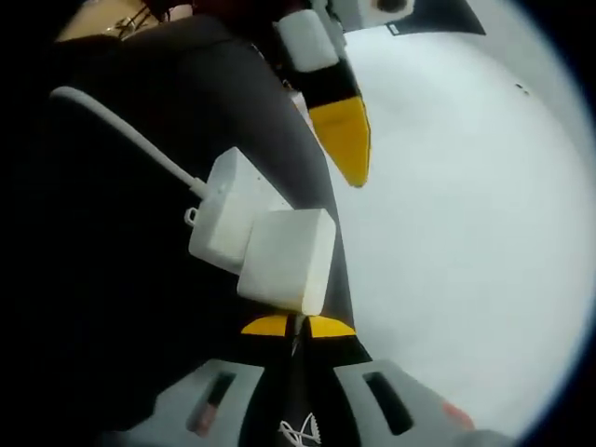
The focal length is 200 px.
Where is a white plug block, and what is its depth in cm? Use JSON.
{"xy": [286, 267], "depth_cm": 11.3}
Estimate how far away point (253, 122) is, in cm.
26.3
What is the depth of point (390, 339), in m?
0.462
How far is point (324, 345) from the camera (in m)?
0.074
